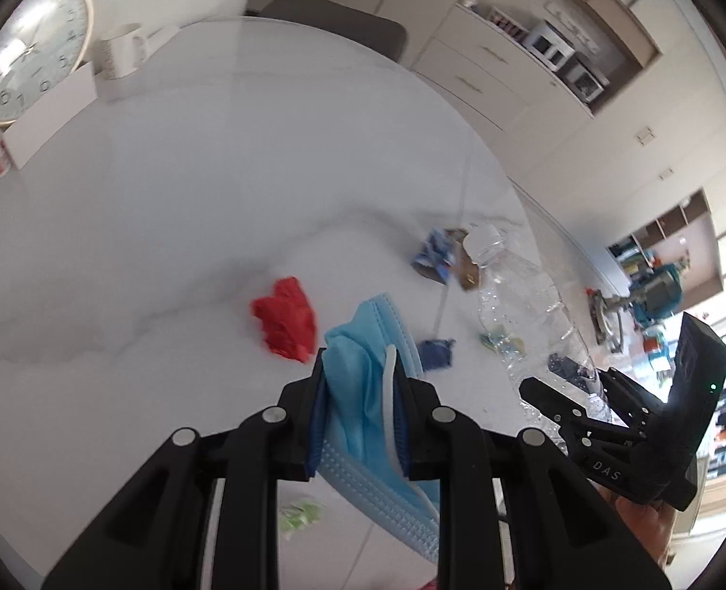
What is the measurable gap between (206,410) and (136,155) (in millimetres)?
320

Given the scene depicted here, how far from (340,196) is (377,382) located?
0.992 ft

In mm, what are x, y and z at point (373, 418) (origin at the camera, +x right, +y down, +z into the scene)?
(4, 42, 94)

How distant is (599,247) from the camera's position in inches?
84.31

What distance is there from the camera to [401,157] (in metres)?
0.436

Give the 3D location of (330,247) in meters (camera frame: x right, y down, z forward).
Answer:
(-0.036, -0.053, 0.325)

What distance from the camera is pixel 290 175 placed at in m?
0.339

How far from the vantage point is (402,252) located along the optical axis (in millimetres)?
364

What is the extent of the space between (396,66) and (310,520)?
2.935 feet

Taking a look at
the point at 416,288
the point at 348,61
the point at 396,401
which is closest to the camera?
the point at 396,401

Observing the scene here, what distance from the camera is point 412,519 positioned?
3.17 inches

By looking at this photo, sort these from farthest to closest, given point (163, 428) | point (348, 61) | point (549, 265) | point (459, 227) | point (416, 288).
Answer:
point (549, 265)
point (348, 61)
point (459, 227)
point (416, 288)
point (163, 428)

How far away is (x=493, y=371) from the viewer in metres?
0.359

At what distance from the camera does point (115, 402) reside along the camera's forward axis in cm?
18.2

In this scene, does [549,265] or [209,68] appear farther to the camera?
[549,265]

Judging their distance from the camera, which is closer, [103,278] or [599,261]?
[103,278]

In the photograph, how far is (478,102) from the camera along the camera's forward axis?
159.2 centimetres

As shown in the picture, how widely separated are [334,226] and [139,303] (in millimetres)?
231

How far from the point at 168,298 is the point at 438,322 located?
0.980ft

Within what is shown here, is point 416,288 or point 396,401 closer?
point 396,401

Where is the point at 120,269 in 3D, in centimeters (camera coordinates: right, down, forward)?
(-24.3, -2.5, 22.1)

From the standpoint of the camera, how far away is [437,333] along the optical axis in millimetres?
343

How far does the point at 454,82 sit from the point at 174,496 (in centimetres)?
218.7
